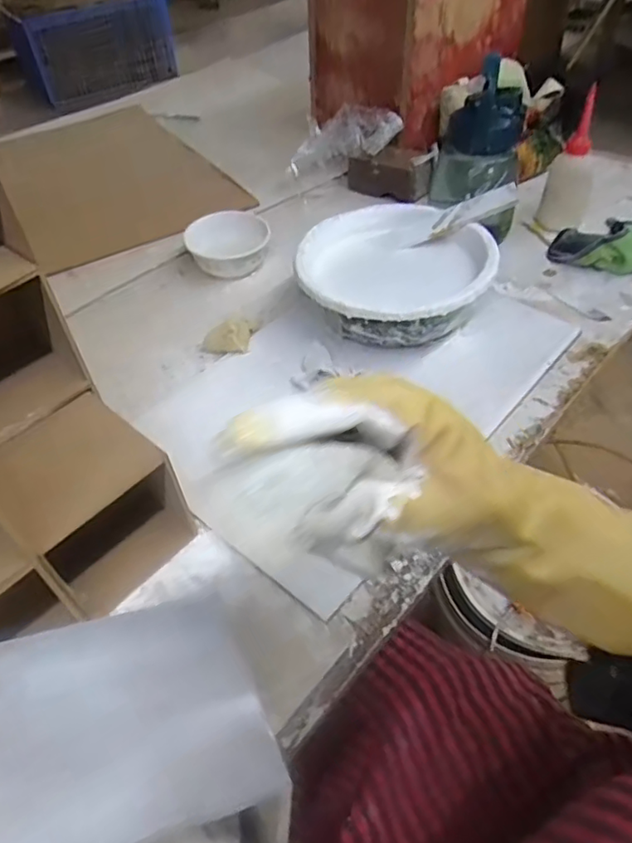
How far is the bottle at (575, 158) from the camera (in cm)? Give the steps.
Edge pixels: (595, 84), (551, 233)
Actual size ≈ 20.9 cm
Size in the image = sqrt((595 - 551)^2 + (233 - 84)^2) = 155 px
Focal length ≈ 590 px
Distance = focal length * actual size / size in the image = 590 * 20.9 / 155 = 79.6 cm
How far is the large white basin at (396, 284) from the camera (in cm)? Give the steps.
Edge pixels: (293, 266), (498, 266)
Actual size ≈ 23.9 cm
Size in the image = 498 - 293 = 205 px
Distance = focal length * actual size / size in the image = 590 * 23.9 / 205 = 68.8 cm
